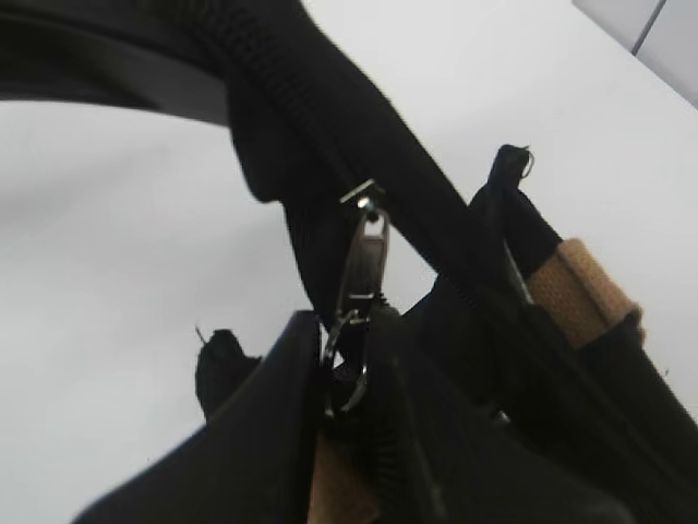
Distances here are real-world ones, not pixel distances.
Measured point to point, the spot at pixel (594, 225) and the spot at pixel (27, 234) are 38.7 cm apart.
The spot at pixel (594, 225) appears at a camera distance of 34.2 cm.
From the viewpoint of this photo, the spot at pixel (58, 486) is 30.8 cm away.
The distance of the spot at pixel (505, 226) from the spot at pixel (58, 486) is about 30.2 cm.
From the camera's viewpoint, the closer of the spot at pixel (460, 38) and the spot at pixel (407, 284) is the spot at pixel (407, 284).
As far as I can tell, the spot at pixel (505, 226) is 14.3 cm from the camera.
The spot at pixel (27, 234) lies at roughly 38.3 cm from the camera.
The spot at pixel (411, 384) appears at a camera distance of 8.6 cm.
